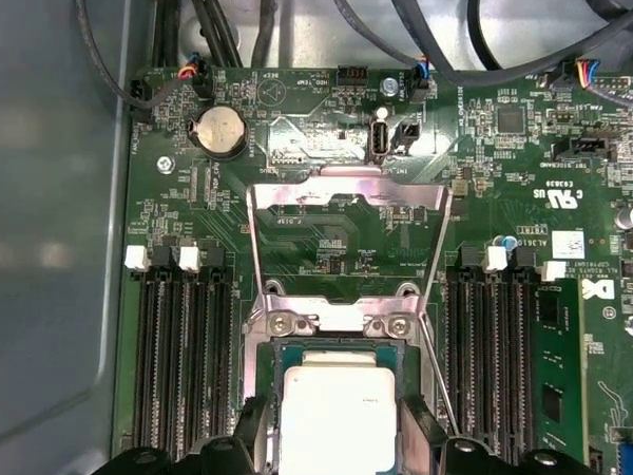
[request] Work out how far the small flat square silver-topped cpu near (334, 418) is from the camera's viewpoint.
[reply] 15.8 cm
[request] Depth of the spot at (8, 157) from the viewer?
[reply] 11.2 cm
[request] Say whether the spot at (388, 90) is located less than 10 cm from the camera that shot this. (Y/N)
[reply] N
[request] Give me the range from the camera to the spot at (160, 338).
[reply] 16.6 cm
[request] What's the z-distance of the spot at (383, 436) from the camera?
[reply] 15.8 cm
